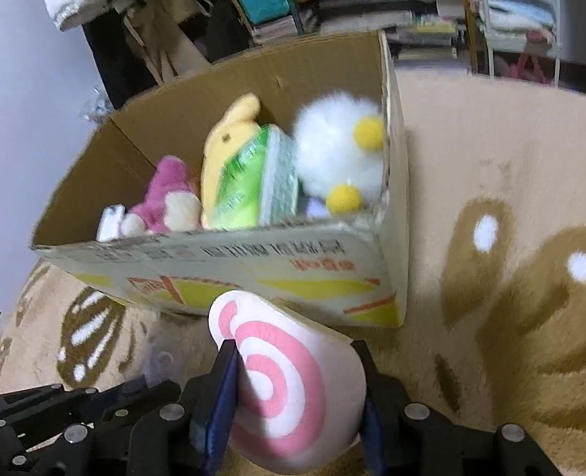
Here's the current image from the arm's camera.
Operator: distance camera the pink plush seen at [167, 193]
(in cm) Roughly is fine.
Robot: 25 centimetres
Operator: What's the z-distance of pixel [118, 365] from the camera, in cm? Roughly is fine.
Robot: 24 centimetres
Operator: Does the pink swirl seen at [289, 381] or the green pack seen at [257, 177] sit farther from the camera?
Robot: the green pack
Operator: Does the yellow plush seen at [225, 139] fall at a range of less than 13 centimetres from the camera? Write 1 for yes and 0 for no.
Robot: 0
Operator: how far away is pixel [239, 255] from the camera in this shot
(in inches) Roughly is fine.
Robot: 5 inches
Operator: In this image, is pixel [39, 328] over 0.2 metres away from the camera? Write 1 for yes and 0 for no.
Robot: 1
